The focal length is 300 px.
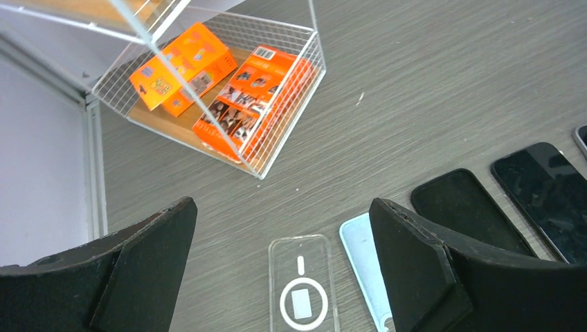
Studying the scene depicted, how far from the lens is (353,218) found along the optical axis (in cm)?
36.6

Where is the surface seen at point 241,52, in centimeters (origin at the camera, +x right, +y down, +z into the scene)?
(-9.1, -19.9, 51.8)

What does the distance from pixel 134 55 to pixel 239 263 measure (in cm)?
48.0

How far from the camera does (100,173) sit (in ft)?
1.644

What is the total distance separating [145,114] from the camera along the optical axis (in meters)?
0.513

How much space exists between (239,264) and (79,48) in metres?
0.535

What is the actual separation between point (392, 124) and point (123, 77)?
514 mm

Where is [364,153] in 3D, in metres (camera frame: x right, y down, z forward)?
(0.094, -0.018, 0.395)

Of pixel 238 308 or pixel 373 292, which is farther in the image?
pixel 238 308

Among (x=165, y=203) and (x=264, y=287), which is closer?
(x=264, y=287)

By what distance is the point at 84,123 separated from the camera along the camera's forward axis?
576mm

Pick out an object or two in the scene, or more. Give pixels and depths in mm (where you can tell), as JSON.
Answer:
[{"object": "clear case", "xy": [302, 290]}, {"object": "blue phone", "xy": [363, 274], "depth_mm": 335}]

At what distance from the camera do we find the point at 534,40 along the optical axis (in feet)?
1.298

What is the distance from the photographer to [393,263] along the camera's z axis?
0.119 meters

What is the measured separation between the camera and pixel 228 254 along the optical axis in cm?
38.8

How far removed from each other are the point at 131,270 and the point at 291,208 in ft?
1.015

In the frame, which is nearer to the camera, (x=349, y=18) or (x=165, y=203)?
(x=165, y=203)

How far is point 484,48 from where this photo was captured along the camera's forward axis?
41.1 centimetres
